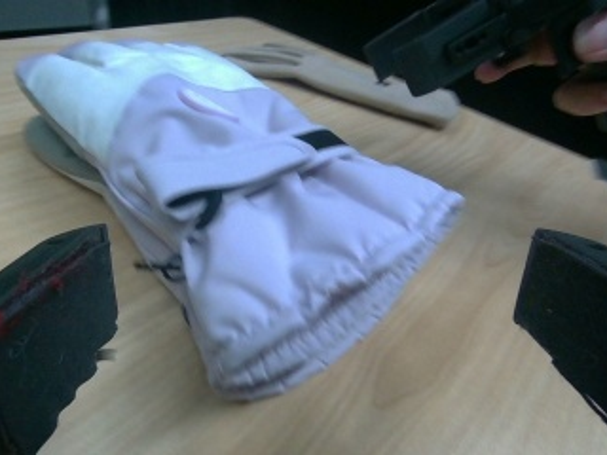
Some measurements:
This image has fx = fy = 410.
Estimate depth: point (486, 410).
177mm
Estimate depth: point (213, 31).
533mm
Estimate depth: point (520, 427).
173mm
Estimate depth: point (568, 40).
209mm
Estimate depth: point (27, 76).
221mm
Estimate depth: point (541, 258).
84mm
